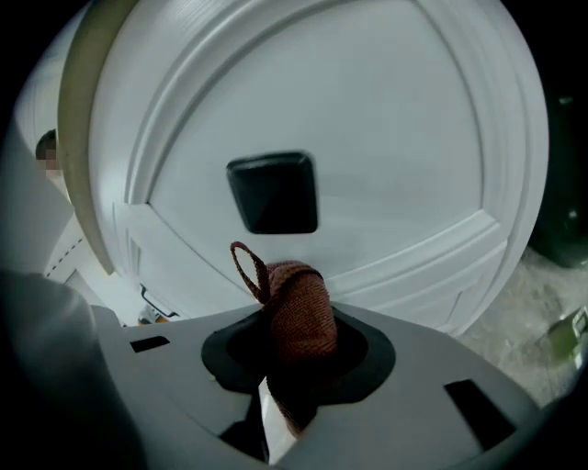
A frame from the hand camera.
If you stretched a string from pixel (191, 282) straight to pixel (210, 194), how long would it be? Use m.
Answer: approximately 0.099 m
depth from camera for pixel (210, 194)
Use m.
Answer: approximately 0.063 m
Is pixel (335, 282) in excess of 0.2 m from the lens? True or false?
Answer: false
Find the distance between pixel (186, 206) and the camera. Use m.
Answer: approximately 0.067 m
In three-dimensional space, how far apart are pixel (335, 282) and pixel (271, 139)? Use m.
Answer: approximately 0.094 m
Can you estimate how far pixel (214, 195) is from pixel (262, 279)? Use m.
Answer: approximately 0.057 m
